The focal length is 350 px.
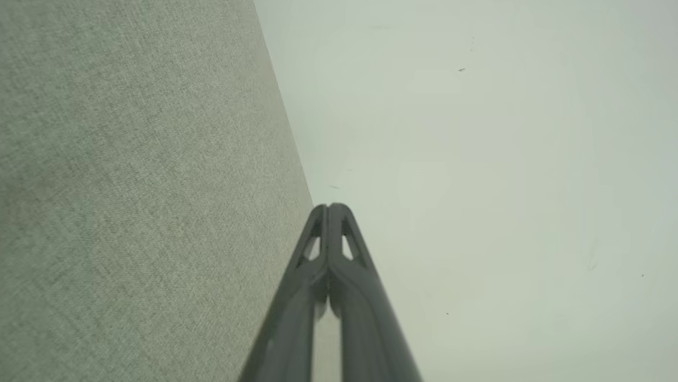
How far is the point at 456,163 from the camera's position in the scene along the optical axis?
0.480m

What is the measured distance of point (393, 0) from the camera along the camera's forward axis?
410 millimetres

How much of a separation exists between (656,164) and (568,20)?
22.1cm

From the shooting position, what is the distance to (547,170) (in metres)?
0.475

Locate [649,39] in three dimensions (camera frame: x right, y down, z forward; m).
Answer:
(0.361, -0.177, 0.410)

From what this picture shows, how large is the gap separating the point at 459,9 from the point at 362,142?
0.195 metres

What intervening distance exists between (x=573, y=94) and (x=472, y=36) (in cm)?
14.7

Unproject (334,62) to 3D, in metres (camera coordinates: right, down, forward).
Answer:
(-0.006, -0.163, 0.450)

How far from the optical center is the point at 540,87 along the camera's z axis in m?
0.431

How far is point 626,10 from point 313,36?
36.3 centimetres

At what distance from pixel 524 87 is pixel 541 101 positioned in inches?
1.14

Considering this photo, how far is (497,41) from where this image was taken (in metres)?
0.418

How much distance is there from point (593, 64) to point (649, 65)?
6.6cm

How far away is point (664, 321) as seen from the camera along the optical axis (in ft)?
1.732

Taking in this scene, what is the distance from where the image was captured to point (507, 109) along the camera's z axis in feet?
1.442

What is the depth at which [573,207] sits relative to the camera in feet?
1.645

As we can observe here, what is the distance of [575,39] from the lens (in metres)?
0.416

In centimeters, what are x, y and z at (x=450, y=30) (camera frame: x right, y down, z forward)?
(13.0, -18.8, 41.9)
